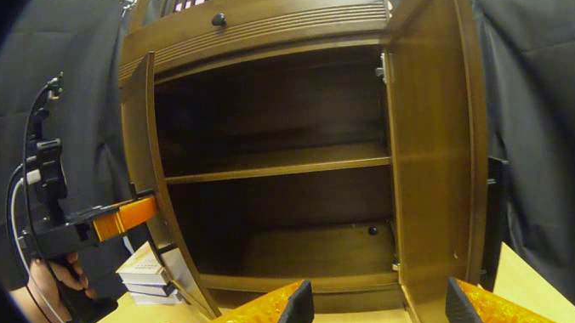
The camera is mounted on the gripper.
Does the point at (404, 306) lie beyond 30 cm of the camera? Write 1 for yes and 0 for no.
1

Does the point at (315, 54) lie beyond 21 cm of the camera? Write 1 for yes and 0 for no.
1

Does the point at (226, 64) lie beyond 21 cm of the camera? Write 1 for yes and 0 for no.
1

